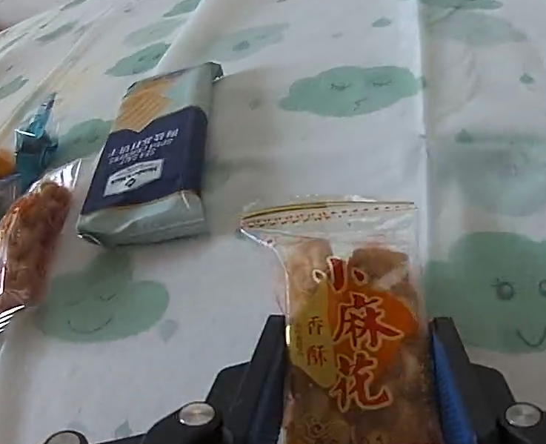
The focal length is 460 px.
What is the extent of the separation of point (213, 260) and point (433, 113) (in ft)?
0.368

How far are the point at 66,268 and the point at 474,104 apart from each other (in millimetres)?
201

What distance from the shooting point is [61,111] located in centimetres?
31.7

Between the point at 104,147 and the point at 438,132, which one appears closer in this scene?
the point at 438,132

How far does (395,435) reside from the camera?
9.4 cm

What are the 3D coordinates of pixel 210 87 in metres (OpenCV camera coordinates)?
(-0.036, -0.073, 0.241)

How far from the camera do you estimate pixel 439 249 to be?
0.473 feet

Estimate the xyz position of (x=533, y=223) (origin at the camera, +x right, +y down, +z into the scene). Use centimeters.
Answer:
(8.8, 0.1, 13.7)

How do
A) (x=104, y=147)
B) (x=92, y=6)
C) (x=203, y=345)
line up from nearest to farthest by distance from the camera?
(x=203, y=345), (x=104, y=147), (x=92, y=6)

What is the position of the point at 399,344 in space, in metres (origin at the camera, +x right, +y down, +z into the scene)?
(0.029, 0.029, 0.102)

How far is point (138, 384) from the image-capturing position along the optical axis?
0.483ft

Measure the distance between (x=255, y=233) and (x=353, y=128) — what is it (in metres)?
0.080

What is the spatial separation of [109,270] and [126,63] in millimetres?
208

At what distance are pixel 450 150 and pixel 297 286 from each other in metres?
0.095

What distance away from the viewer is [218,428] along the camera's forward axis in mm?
75

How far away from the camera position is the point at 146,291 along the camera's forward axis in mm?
173

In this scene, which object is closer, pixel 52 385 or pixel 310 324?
pixel 310 324

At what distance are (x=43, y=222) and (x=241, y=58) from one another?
0.504 feet

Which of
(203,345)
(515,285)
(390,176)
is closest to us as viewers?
(515,285)

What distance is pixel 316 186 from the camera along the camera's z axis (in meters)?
0.180

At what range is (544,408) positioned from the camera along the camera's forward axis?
10.0 cm

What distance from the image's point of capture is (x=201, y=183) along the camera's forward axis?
204 millimetres
